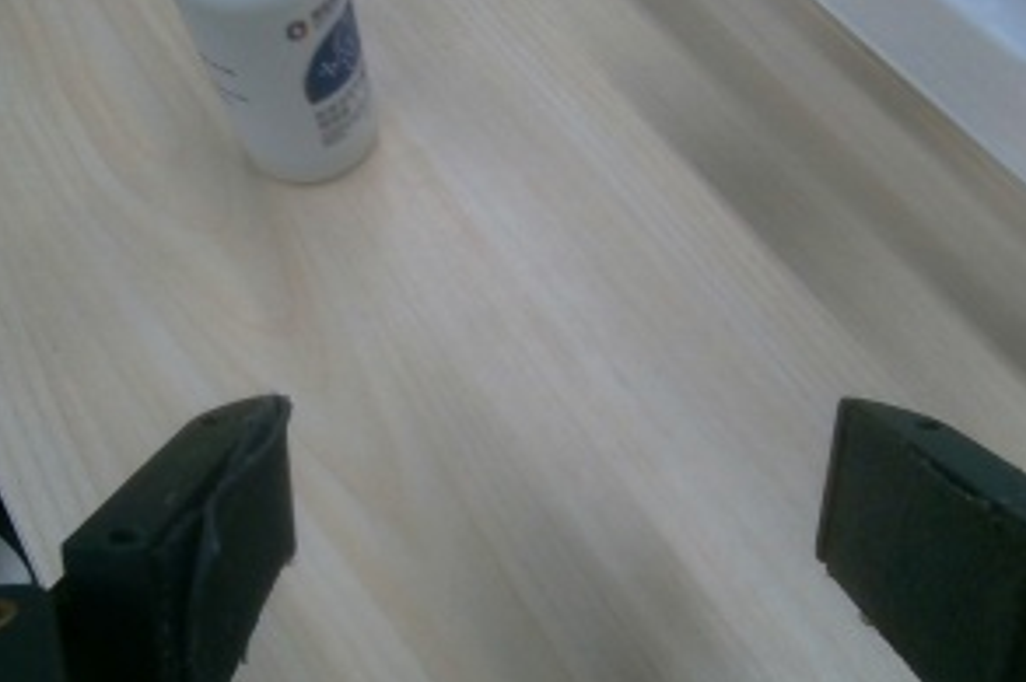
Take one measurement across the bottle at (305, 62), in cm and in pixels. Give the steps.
True size ≈ 2.9 cm
Edges: (212, 81), (363, 52)
Size in the image = √((363 - 212)² + (81 - 52)²) = 154 px
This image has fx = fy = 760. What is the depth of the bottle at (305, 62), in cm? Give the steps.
Depth = focal length × true size / size in the image = 760 × 2.9 / 154 = 14.3 cm
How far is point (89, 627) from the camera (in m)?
0.065
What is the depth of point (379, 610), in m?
0.140
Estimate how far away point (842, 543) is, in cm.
9.6
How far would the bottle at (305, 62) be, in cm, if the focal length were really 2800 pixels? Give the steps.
Depth = focal length × true size / size in the image = 2800 × 2.9 / 154 = 52.7 cm
